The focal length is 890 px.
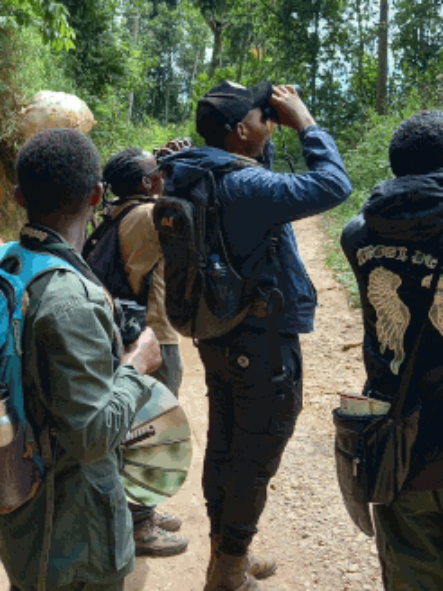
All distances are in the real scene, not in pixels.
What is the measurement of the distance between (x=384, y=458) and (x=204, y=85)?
92.0 feet

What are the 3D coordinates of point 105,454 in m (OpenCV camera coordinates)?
(-0.30, 0.41, 2.29)

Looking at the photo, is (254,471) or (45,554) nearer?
(45,554)

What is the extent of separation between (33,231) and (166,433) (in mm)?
748

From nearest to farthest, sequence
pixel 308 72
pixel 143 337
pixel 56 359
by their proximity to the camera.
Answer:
pixel 56 359, pixel 143 337, pixel 308 72

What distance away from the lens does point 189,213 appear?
363cm

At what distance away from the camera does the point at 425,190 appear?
2.53 metres

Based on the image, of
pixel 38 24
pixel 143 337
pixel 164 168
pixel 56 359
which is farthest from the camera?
pixel 38 24

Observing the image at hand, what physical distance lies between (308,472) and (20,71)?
245 inches

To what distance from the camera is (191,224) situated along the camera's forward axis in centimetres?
363

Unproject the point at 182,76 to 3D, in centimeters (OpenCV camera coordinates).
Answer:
(-154, -857, 3441)

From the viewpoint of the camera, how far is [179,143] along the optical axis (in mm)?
4327

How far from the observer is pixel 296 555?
479cm

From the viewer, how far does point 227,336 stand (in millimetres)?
3858

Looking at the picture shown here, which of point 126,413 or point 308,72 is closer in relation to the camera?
point 126,413

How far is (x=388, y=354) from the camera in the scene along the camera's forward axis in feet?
8.95

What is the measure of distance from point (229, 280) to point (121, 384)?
1353 millimetres

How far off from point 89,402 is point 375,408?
96 cm

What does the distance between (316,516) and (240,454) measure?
155cm

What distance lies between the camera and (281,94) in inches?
142

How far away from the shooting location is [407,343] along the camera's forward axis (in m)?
2.64

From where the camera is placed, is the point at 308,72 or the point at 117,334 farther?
the point at 308,72

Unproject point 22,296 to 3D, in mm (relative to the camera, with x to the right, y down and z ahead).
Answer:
(-509, 2, 2231)
